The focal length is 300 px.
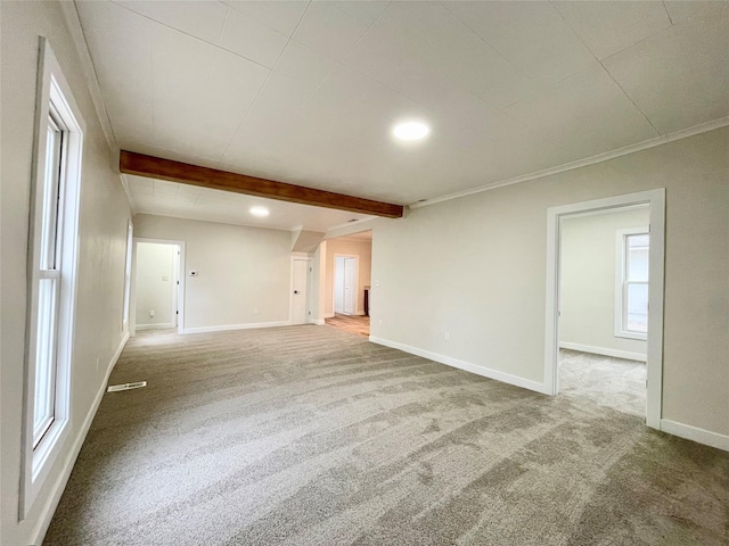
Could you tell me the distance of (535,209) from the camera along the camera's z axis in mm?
3443

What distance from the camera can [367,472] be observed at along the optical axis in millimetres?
1897

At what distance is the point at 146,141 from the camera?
9.23 ft

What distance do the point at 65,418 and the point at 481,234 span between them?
421 centimetres

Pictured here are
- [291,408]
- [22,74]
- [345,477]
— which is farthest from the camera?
[291,408]

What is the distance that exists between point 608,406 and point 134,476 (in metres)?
4.04

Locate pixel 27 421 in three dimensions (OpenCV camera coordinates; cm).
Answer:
(-128, 57, 114)

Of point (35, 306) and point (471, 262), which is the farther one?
point (471, 262)

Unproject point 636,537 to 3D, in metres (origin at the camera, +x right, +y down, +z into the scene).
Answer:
(1.32, 1.29, 1.46)

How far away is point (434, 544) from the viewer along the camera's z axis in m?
1.40

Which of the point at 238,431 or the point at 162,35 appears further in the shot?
the point at 238,431

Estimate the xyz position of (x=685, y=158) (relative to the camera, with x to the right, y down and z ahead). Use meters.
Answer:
(2.62, -0.93, 2.45)

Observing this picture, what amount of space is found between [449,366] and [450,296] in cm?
100

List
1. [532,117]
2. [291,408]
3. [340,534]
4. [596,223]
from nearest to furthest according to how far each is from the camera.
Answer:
[340,534], [532,117], [291,408], [596,223]

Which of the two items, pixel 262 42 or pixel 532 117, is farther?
pixel 532 117

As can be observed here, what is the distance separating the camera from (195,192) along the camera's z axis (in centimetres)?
438

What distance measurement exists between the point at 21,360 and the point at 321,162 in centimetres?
269

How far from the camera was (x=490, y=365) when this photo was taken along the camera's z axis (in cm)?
383

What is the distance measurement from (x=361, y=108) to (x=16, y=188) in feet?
6.06

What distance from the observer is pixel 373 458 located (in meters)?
2.04

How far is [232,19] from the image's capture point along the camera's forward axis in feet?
4.71

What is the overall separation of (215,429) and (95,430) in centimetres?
90

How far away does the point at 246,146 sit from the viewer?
2.82 metres
